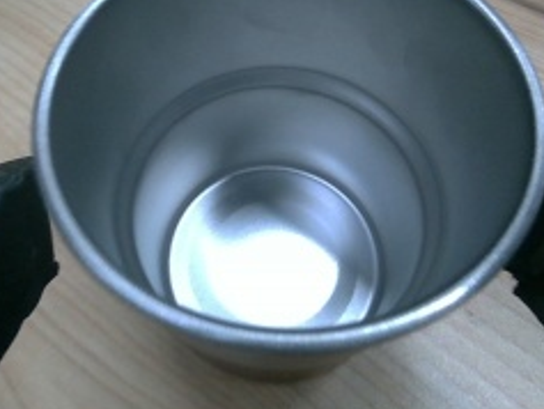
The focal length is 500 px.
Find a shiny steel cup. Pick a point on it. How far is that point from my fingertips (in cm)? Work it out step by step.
Where the fingertips would meet: pixel (272, 173), depth ≈ 11.2 cm
Shiny steel cup: pixel (292, 120), depth ≈ 13.8 cm
Forward = object depth - fingertip depth = 13.8 - 11.2 = 2.6 cm
Right of the fingertips ≈ 0.8 cm
Down from the fingertips ≈ -1.3 cm
Straight-line distance = √(forward² + right² + down²) = √(2.6² + 0.8² + (-1.3)²) = 3.0 cm
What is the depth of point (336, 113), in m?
0.131
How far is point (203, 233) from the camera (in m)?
0.149
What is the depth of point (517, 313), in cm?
13.7
